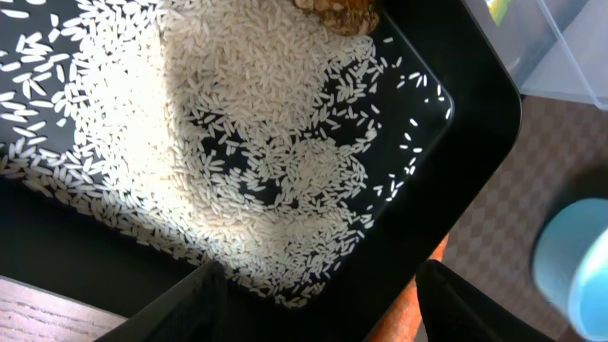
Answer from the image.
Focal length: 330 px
Query: From the jaws, how far left or right is the light-blue cup, in centimetres?
Result: right 20.4
Query: I need the approach-axis distance from the fingertips to the black tray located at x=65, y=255. Give it in centimetres. Digits only.
Result: 2.3
Query: Should the jaws be shifted right to match up with the black tray?
Result: no
Query: How far must the end effector move forward until its tips are level with the light-blue cup, in centimetres? Digits only.
Result: 12.2
